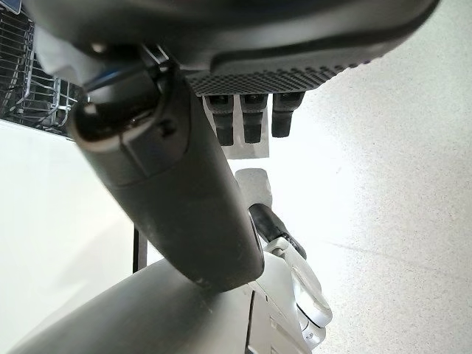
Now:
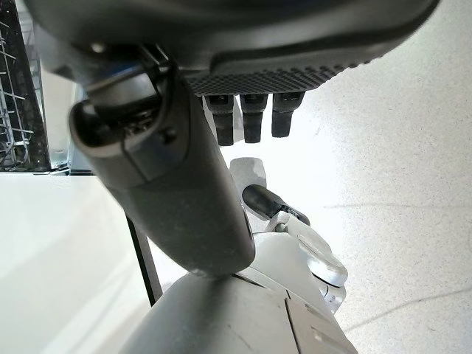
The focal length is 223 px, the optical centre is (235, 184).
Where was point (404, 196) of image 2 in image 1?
[409, 260]
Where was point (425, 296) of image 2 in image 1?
out of view
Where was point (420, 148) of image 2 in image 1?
[439, 217]
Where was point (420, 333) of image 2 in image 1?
out of view
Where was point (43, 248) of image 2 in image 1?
[53, 207]
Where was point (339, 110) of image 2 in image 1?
[366, 157]
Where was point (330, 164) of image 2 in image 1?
[343, 206]
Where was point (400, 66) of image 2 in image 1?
[440, 130]
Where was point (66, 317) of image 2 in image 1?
[53, 277]
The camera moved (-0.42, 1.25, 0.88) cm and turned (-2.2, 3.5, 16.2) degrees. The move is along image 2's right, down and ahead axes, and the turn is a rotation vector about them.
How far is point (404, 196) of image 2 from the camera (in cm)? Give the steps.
Match in image 1: (409, 260)
Lens distortion: small
Corrected for the turn = (409, 260) rotated by (2.2, -3.5, -16.2) degrees = (399, 201)
Disparity in x = 399 - 404 = -5 px, too small to triangulate
Depth ≈ 57.8 cm
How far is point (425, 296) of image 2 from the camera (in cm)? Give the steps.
Match in image 1: out of view, so can't triangulate
Depth ≈ 58.1 cm
